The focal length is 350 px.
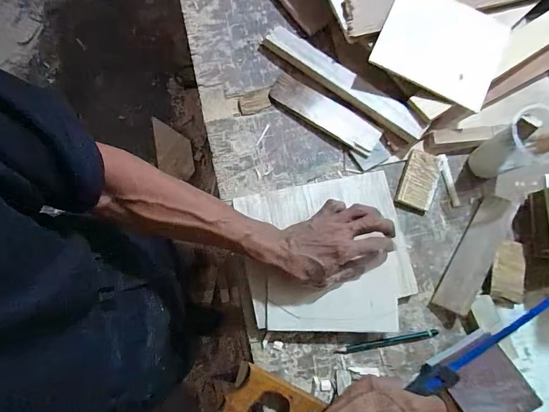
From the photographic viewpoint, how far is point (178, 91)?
149.6 cm

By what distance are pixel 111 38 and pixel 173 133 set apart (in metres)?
0.616

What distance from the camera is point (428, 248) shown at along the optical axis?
497 mm

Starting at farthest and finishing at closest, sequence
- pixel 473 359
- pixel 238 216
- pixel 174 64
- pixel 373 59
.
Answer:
pixel 174 64 → pixel 373 59 → pixel 473 359 → pixel 238 216

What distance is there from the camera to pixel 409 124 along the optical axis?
512mm

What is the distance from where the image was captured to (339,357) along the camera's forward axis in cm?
44.3

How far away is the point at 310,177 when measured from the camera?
1.650 feet

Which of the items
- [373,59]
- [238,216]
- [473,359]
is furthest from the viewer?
[373,59]

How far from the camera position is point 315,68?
528mm

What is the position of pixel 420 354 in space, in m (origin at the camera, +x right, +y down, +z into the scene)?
(0.187, 0.194, 0.457)

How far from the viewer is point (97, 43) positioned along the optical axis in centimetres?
160.6

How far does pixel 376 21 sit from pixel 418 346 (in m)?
0.440

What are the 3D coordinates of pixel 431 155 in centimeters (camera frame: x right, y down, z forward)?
(21.9, -6.8, 52.4)

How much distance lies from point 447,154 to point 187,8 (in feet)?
1.497

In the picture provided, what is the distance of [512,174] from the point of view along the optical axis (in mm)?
547

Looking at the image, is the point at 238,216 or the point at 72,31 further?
the point at 72,31

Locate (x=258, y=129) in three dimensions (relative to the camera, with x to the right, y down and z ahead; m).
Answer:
(-0.027, -0.109, 0.514)

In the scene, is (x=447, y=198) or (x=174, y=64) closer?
(x=447, y=198)

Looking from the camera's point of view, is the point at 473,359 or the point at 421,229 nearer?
the point at 473,359

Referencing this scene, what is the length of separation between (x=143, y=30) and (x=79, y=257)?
5.337ft

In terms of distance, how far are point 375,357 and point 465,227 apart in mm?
220

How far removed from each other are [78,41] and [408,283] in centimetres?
181.9

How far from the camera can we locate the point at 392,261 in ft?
1.517
